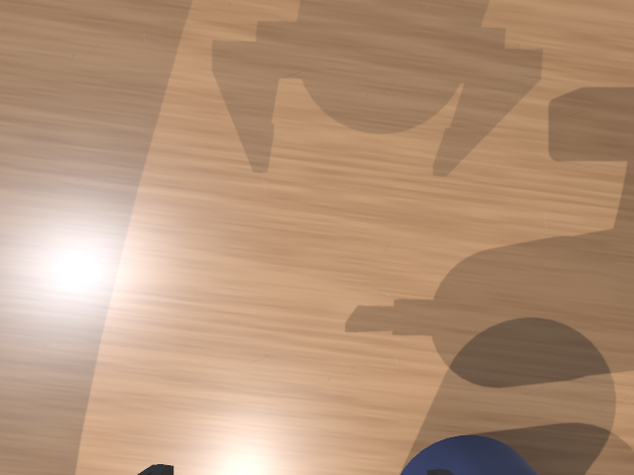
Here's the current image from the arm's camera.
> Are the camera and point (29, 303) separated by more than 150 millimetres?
Yep
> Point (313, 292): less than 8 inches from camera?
Nope
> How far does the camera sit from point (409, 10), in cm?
25.2 centimetres
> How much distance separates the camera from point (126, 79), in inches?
9.8 inches
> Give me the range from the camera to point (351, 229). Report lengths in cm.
25.8 centimetres
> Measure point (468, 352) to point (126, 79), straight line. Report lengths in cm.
24.0 centimetres
